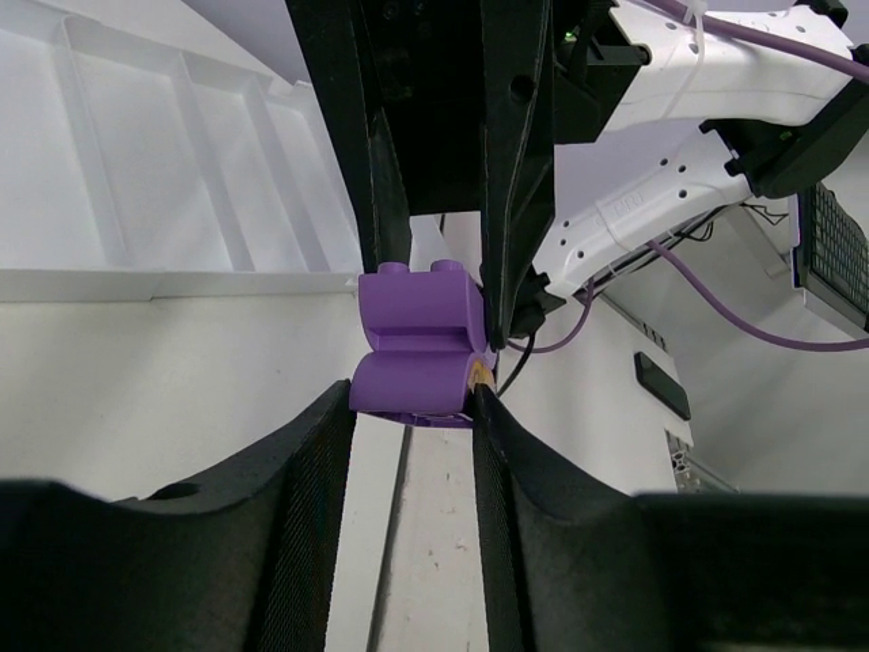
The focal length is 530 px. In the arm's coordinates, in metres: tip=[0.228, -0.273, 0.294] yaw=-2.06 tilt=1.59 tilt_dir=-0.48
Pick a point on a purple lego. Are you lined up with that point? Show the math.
Purple lego: at (424, 325)
Where the gripper would land if it went straight down: (411, 392)
Gap right in the image ≈ -0.008 m (as if seen from straight overhead; perspective puts the point's pixel right of the landing spot)
Gap up in the image ≈ 0.011 m
Image right, in the arm's axes = (cos(yaw), sin(yaw)) = (cos(-2.06), sin(-2.06)) = (-0.470, -0.883)
Image up, in the arm's axes = (-sin(yaw), cos(yaw)) = (0.883, -0.470)
Move = gap right × image right + gap up × image up = -0.008 × (-0.470, -0.883) + 0.011 × (0.883, -0.470) = (0.013, 0.002) m
Target = tip + move = (0.228, -0.273) + (0.013, 0.002) = (0.241, -0.271) m
Length of the move = √(0.013² + 0.002²) = 0.013 m
Lined up (within 0.02 m)? 0.013 < 0.02, so yes
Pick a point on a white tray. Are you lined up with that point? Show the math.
White tray: at (160, 177)
Where the gripper would land if it went straight down: (411, 392)
Gap right in the image ≈ -0.105 m
Gap up in the image ≈ 0.326 m
Image right, in the arm's axes = (cos(yaw), sin(yaw)) = (cos(-2.06), sin(-2.06)) = (-0.470, -0.883)
Image up, in the arm's axes = (-sin(yaw), cos(yaw)) = (0.883, -0.470)
Move = gap right × image right + gap up × image up = -0.105 × (-0.470, -0.883) + 0.326 × (0.883, -0.470) = (0.337, -0.061) m
Target = tip + move = (0.228, -0.273) + (0.337, -0.061) = (0.565, -0.334) m
Length of the move = √(0.337² + (-0.061)²) = 0.342 m
Lined up (within 0.02 m)? 0.342 ≥ 0.02, so no
